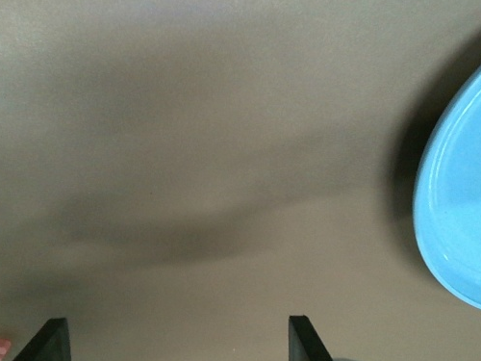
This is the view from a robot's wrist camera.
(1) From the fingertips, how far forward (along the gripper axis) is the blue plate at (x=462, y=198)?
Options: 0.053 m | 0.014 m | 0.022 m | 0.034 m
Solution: 0.053 m
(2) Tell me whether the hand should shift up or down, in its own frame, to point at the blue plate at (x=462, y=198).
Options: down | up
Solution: up
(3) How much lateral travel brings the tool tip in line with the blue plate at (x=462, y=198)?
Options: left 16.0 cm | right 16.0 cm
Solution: right 16.0 cm
